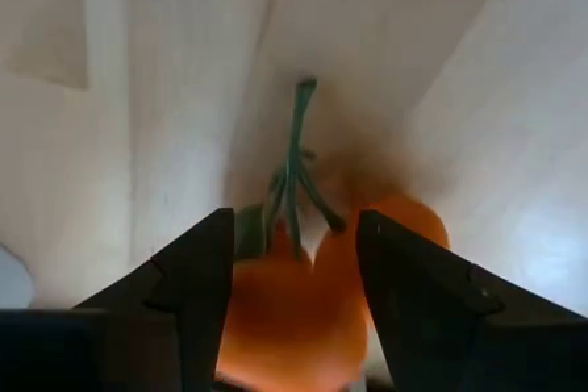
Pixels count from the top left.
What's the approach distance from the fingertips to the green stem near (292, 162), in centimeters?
3.4 centimeters along the approach axis.
